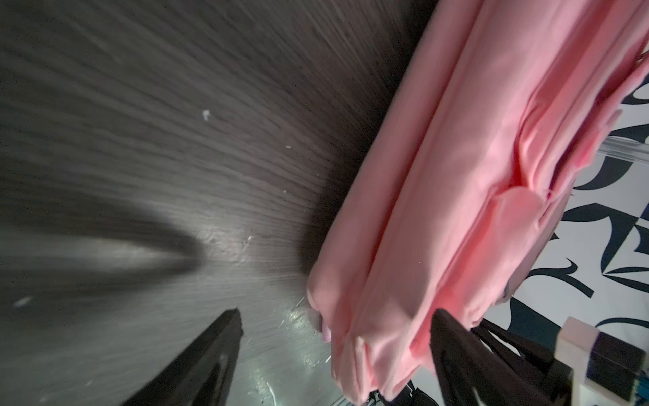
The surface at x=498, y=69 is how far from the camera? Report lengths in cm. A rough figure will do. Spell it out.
Eight centimetres
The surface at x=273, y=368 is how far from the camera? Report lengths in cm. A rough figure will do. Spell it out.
Eighteen centimetres
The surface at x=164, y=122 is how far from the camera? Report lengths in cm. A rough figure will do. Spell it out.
Seven centimetres
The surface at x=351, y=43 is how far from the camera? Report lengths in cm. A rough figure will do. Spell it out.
Ten centimetres
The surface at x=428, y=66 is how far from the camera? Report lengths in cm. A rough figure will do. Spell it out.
Ten centimetres
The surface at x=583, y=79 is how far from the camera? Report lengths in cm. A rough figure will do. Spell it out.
Nine centimetres
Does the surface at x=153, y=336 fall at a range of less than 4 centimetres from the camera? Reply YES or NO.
NO
